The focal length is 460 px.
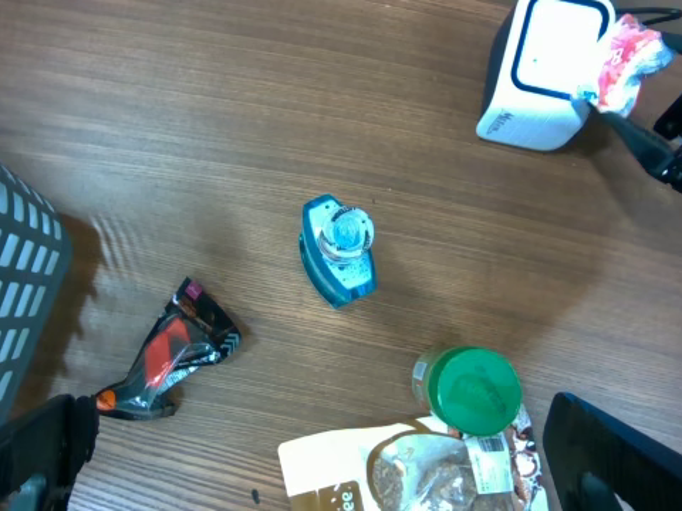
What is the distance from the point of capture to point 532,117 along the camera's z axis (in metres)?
0.429

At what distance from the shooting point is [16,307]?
0.333 metres

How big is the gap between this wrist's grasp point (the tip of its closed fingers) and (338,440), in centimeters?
34.9

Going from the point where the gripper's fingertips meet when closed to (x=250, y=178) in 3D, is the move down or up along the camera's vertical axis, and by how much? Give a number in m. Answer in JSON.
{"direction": "up", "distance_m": 0.110}

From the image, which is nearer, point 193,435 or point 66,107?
point 193,435

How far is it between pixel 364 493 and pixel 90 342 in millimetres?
286

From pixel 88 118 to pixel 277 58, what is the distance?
0.660 feet

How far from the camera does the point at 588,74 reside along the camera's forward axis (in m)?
0.405

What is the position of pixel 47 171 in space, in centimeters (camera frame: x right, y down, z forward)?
(-28.9, -8.3, 43.5)

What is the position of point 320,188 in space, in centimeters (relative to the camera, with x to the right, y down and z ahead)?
(-2.1, -6.7, 45.7)

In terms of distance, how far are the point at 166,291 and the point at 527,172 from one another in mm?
377

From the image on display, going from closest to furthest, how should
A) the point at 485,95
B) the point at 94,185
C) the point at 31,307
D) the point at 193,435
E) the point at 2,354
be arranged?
the point at 2,354 → the point at 31,307 → the point at 193,435 → the point at 94,185 → the point at 485,95

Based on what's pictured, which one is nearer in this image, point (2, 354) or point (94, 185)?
point (2, 354)

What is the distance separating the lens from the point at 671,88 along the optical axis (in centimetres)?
50.9

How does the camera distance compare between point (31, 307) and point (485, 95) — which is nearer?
point (31, 307)

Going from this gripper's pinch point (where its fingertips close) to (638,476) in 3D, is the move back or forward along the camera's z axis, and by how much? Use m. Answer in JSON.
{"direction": "back", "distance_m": 0.025}

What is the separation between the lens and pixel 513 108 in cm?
42.6

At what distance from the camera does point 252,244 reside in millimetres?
441

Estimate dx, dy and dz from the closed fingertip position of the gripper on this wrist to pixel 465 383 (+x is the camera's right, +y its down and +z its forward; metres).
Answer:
(0.100, 0.064, 0.258)

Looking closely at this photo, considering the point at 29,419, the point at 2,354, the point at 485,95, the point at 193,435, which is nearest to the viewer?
the point at 29,419

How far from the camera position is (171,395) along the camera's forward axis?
411 millimetres

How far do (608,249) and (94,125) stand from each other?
530 mm

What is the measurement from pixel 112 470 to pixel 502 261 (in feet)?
1.347

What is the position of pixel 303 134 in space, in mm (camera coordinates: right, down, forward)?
(-39, -123, 465)

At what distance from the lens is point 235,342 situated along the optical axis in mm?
403

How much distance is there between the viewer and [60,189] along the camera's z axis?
17.07 inches

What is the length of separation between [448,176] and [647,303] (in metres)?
0.231
